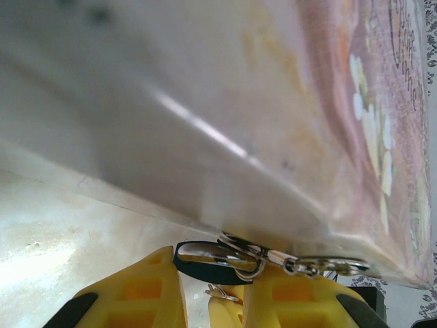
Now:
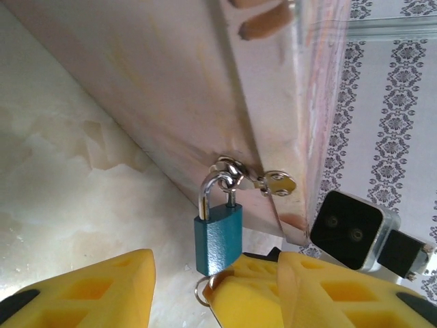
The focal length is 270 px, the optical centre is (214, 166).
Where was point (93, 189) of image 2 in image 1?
[19, 179]
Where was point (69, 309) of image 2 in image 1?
on the gripper
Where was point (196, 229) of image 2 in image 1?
moved
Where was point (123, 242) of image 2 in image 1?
[82, 227]
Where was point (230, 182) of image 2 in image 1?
moved
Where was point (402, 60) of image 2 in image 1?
out of view
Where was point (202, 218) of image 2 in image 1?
moved
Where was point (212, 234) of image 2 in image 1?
moved
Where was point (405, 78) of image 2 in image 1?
out of view
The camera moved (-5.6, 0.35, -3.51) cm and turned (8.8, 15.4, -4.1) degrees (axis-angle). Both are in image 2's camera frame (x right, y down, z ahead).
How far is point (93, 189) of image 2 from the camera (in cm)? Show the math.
In image 1: (19, 179)
Lens distortion: small
Corrected for the turn = (19, 179) rotated by (-8.8, -15.4, 4.1) degrees = (-130, 210)
Disparity in x = -130 - 93 = -223 px
Pixels from centre = -130 - 214 = -344 px
Depth = (focal length * move right - pixels from centre * move ahead) / disparity = (270 * (-5.6) - (-344) * (-3.51)) / (-223) = (-1512 - 1207.44) / (-223) = -2719.44 / (-223) = 12.2 cm
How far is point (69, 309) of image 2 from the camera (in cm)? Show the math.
In image 1: it moves with the camera, so can't triangulate
Estimated depth ~ 5.8 cm
